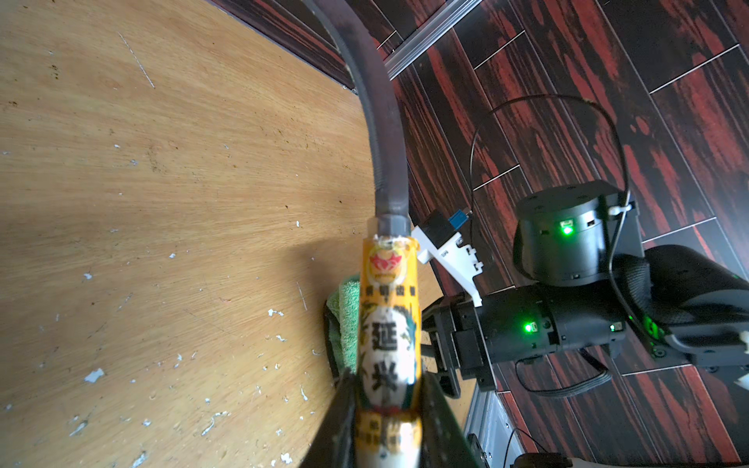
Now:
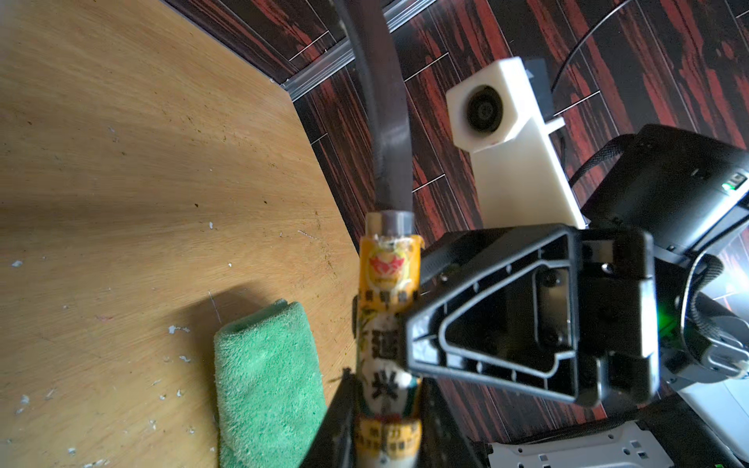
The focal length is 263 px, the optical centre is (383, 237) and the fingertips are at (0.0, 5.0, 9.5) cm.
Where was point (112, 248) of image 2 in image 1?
[230, 243]
